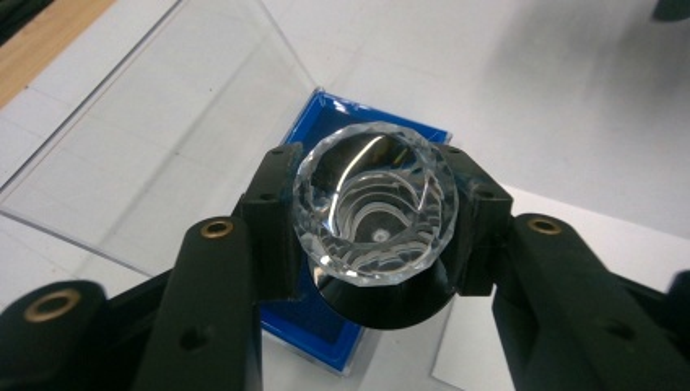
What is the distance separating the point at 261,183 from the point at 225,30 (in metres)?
0.23

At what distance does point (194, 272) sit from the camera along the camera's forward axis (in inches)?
2.55

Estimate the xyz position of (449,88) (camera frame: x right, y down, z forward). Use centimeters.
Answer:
(6.7, -6.9, 22.7)

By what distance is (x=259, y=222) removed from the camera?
8.1 centimetres

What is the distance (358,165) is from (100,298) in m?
0.07

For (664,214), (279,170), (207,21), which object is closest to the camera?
(279,170)

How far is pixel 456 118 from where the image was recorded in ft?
0.71

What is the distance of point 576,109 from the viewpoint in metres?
0.21

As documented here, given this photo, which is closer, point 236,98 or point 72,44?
point 236,98

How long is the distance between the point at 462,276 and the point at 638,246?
14.3cm

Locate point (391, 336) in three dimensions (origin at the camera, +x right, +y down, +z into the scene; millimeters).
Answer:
(22, 67, 168)

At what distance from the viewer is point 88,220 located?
0.699ft

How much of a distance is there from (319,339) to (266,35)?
220 millimetres

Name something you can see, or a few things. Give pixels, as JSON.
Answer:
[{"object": "round stamp", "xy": [375, 214]}]

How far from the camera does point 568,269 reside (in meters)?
0.07

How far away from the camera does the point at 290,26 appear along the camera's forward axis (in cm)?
26.7

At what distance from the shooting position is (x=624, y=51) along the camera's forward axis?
22.5 centimetres

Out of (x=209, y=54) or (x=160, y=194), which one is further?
(x=209, y=54)
